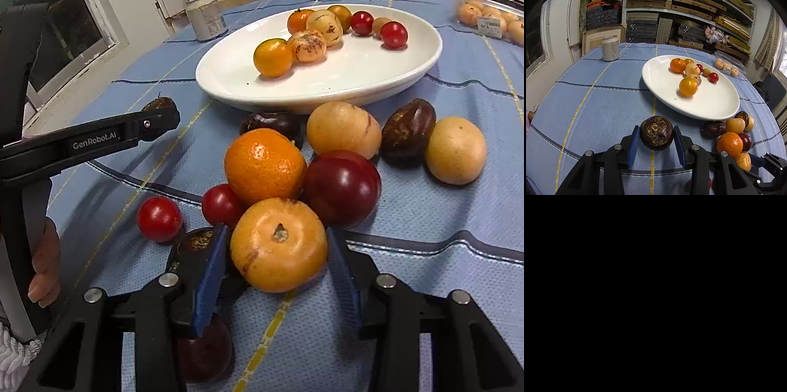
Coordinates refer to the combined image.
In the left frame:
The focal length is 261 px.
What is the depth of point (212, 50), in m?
0.286
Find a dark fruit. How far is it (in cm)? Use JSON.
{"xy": [204, 349], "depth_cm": 8.5}
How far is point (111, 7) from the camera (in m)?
0.983
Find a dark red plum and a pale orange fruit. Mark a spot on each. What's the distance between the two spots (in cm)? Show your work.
Dark red plum: pixel (342, 186), depth ~ 11.6 cm
Pale orange fruit: pixel (278, 244), depth ~ 10.5 cm
Gap in the image plane ~ 3.7 cm
Depth gap = 11.6 - 10.5 = 1.1 cm
Straight-line distance = sqrt(gap in the image plane**2 + depth gap**2) = sqrt(3.7**2 + 1.1**2) = 3.9 cm
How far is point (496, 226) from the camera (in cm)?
10.6
